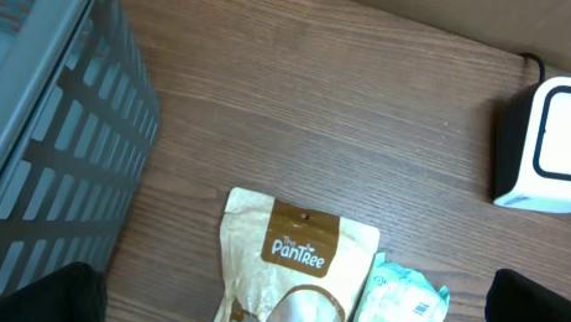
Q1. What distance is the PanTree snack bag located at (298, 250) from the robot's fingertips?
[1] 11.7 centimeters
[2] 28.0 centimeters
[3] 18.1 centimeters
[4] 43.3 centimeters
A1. [2] 28.0 centimeters

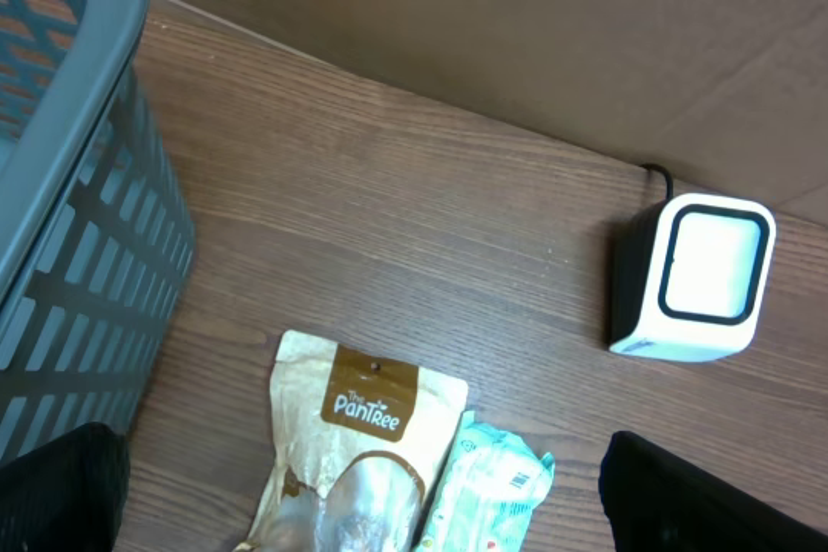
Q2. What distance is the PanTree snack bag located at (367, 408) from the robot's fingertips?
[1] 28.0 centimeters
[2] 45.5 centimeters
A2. [1] 28.0 centimeters

